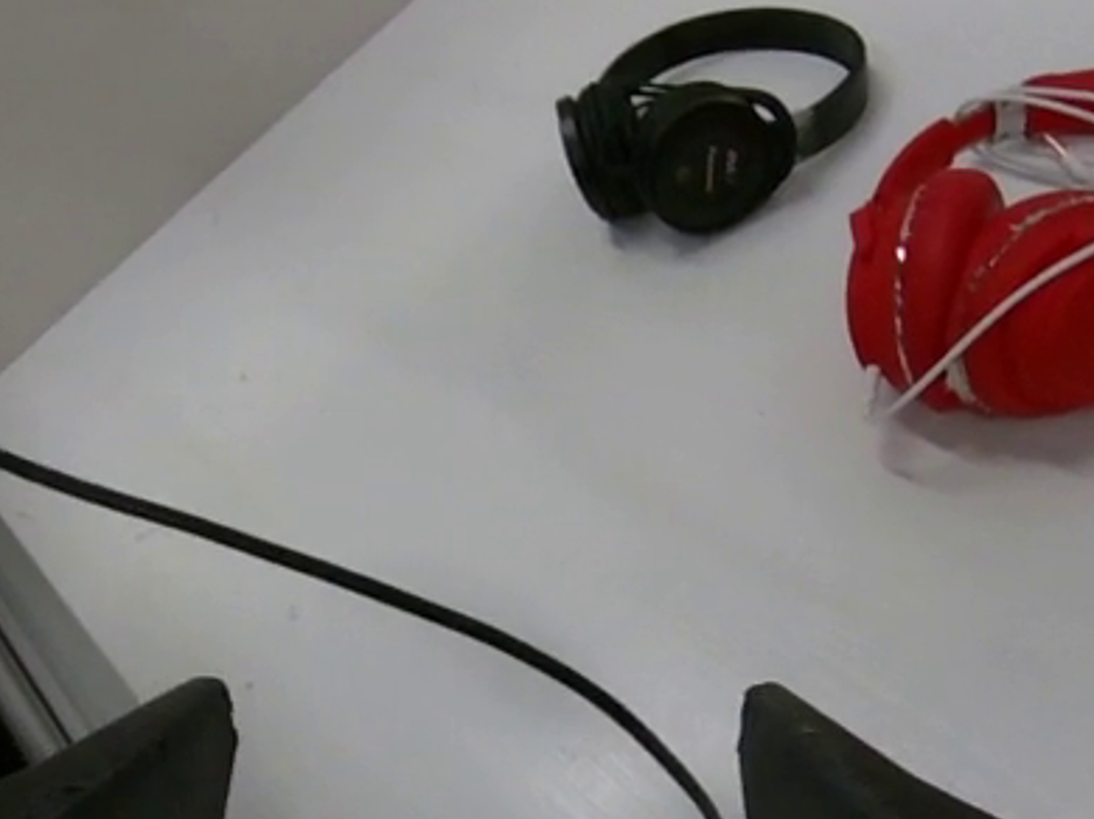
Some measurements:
What is the real-world size of the ear cup at column 913, row 237 at its longest? A rough figure will do. Use a full sentence. Answer: Judging from the image, the ear cup at column 913, row 237 is about 0.07 metres long.
Please identify which of the ear cup at column 913, row 237 and the headphones at column 697, row 152 is nearest the camera. Use a full sentence. Answer: Looking at the ear cup at column 913, row 237 and the headphones at column 697, row 152, the camera sits closer to the ear cup.
